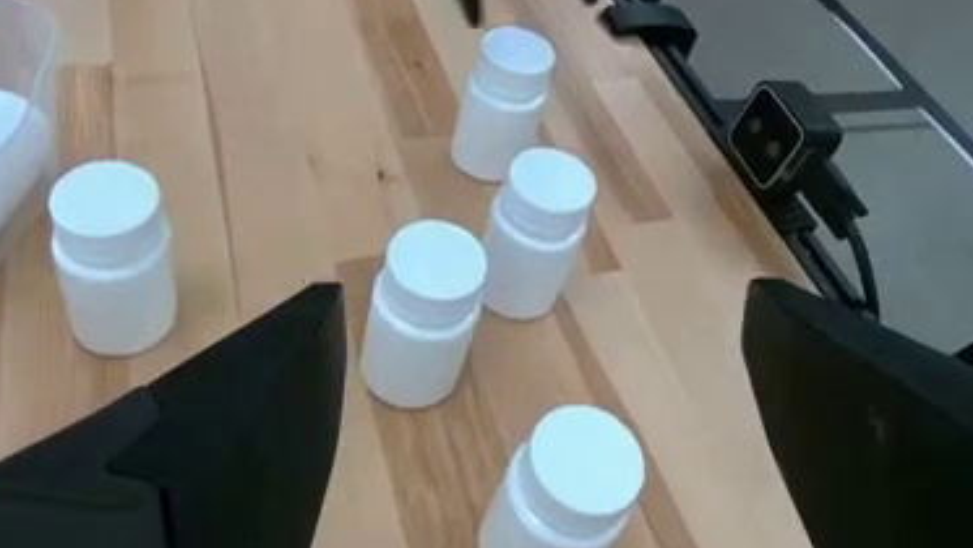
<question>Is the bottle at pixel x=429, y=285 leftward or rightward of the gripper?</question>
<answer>Left.</answer>
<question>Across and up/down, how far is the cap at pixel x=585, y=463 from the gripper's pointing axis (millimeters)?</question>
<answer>Right by 22 millimetres / down by 112 millimetres.</answer>
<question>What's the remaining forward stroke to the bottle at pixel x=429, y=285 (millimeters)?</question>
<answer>161 millimetres.</answer>
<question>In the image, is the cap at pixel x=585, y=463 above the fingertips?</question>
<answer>No.</answer>
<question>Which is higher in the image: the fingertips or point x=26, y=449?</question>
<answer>The fingertips.</answer>
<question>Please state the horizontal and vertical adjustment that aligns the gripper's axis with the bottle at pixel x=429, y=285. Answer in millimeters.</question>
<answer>Left by 27 millimetres / down by 79 millimetres.</answer>
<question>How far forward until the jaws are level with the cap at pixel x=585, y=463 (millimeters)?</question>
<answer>110 millimetres.</answer>
